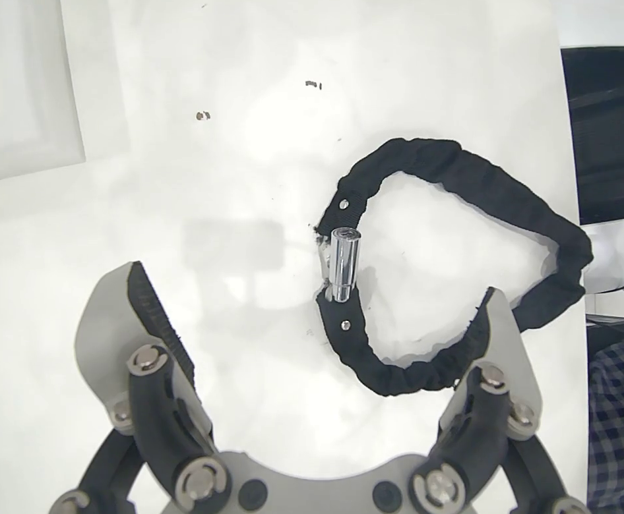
the surface at 462,12 depth from viewpoint = 0.241 metres.
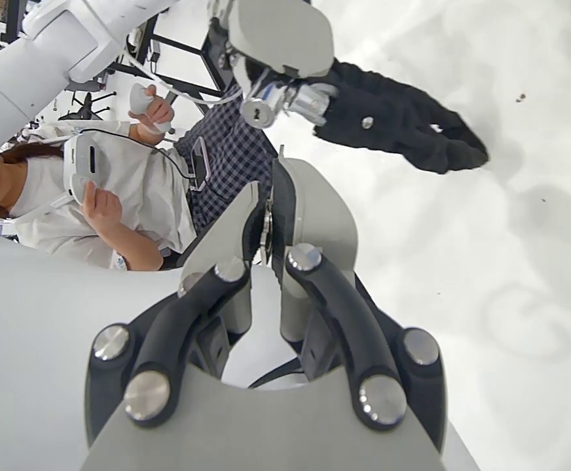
the surface at 234,325 depth from viewpoint = 0.088 metres.
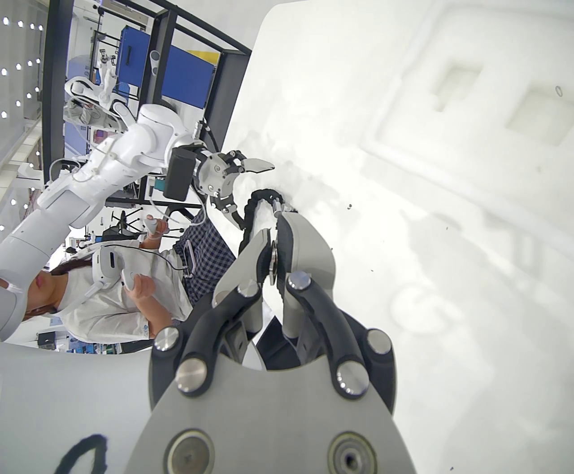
the surface at 410,104 depth from viewpoint = 0.247 metres.
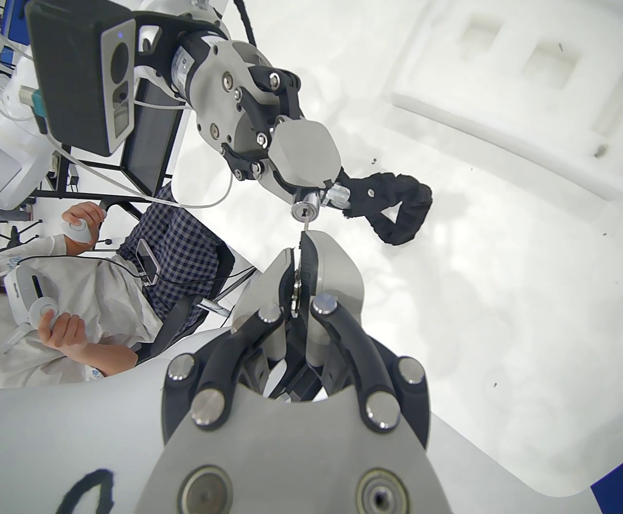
the surface at 300,282 depth from viewpoint = 0.117 metres.
